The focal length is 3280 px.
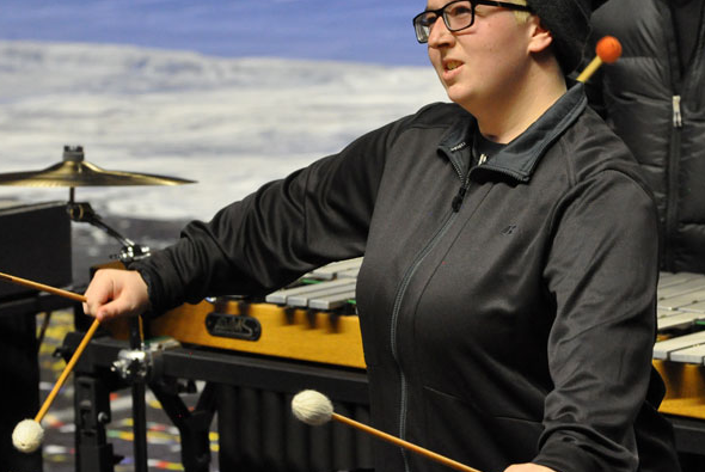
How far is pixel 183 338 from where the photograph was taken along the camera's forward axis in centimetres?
765

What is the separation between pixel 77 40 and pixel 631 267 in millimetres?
21820

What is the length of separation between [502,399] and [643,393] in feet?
1.19

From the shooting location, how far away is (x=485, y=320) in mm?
4366

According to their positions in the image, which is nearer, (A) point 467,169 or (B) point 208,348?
(A) point 467,169

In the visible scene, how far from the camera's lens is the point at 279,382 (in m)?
7.18

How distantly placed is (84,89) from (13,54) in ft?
7.20

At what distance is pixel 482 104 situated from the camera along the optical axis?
14.9 ft

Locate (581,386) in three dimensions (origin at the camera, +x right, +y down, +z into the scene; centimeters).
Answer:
(28, 19, 405)

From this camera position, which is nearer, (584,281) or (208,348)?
(584,281)

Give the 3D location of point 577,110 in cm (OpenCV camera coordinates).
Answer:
(32, -18, 462)

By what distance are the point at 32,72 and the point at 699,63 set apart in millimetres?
17837

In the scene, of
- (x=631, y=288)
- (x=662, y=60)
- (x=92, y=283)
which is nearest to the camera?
(x=631, y=288)

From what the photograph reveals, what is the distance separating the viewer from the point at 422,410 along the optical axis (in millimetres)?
4594

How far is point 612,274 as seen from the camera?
13.7 ft

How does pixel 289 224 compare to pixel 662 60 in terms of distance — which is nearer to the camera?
pixel 289 224

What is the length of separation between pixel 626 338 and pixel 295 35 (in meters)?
20.1

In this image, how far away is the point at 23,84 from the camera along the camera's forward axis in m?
24.5

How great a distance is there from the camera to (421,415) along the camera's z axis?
460 cm

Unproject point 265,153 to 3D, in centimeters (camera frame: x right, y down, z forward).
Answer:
(-52, -49, 1962)

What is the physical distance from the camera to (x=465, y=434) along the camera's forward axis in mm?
4516

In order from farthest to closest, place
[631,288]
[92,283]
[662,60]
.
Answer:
[662,60] → [92,283] → [631,288]

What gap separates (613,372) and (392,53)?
1866 centimetres
